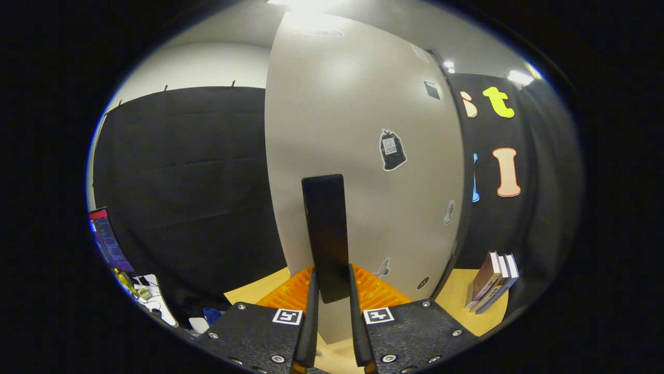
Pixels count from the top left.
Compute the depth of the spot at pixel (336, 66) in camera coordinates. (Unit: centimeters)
approximately 13.9 cm
